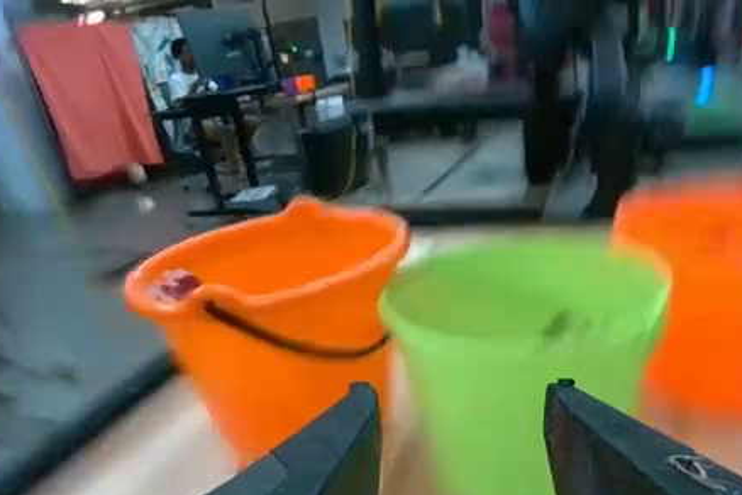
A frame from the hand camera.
- Looking down the gripper's axis, how far ahead of the tips is the green bucket located at (514, 314)?
- About 0.249 m, forward only.
- Is the gripper more to the left than the green bucket located at (514, 314) is?
- Yes.
